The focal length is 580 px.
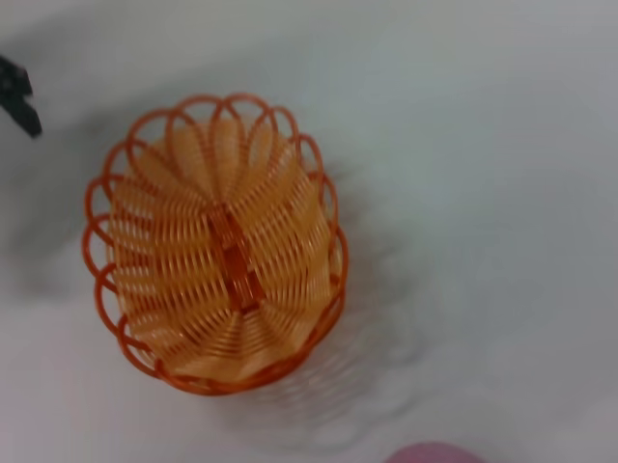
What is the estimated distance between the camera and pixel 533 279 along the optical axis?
281 mm

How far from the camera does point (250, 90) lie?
0.394 meters

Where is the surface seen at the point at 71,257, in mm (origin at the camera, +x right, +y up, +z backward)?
(-140, -14, -339)

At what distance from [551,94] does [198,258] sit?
0.224 m

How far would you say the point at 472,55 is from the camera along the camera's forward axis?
1.227ft

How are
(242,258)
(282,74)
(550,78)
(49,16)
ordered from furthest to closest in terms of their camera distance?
(49,16), (282,74), (550,78), (242,258)

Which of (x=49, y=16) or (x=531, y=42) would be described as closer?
(x=531, y=42)

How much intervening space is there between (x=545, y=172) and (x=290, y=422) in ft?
0.609

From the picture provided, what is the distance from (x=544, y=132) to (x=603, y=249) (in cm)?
7.9

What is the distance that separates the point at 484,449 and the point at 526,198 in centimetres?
13.2

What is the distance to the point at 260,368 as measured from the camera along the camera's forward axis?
255 mm

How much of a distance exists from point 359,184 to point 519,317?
0.371 ft

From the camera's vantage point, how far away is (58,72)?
44.2 cm

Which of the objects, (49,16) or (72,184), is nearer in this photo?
(72,184)

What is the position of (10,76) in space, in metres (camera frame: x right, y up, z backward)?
(-0.163, 0.084, -0.315)

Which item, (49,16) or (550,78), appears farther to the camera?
(49,16)

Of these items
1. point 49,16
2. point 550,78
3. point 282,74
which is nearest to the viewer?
point 550,78

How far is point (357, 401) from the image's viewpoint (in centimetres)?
26.3

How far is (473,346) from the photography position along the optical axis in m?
0.268

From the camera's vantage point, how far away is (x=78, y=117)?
0.409m

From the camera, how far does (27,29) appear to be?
0.484 m

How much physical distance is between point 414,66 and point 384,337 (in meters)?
0.189

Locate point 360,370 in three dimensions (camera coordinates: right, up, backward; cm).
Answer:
(2.1, -6.4, -27.1)
